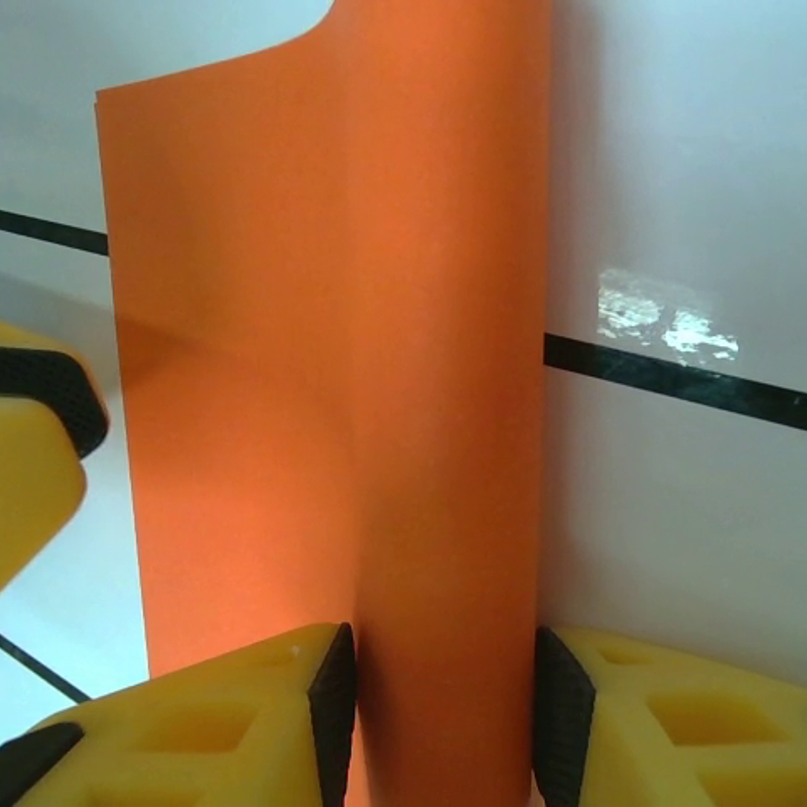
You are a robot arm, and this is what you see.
Q1. Distance, please: fingertips to the orange sheet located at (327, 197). Tell me briefly.
A1. About 6.7cm.

